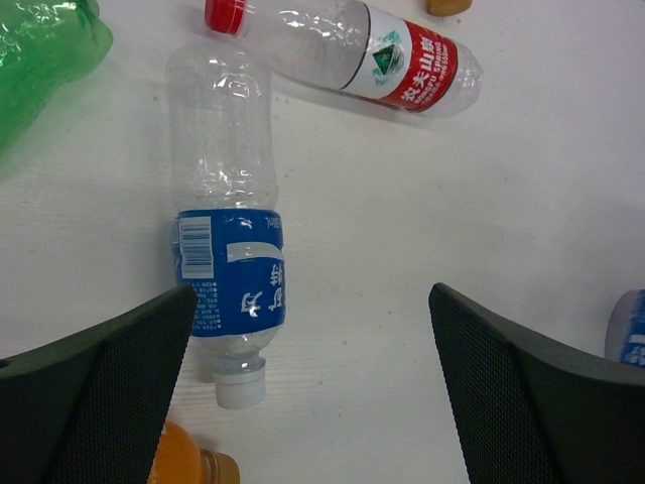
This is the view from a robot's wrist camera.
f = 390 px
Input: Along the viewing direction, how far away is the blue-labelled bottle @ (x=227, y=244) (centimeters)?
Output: 21.0 centimeters
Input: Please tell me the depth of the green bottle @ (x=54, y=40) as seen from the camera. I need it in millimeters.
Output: 189 millimeters
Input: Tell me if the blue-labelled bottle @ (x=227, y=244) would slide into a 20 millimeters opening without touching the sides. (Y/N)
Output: N
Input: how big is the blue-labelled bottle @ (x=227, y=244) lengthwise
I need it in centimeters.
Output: 23.0 centimeters
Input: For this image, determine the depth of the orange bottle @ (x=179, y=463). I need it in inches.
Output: 7.9 inches
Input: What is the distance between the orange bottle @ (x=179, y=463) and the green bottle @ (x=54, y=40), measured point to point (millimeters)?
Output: 220 millimeters
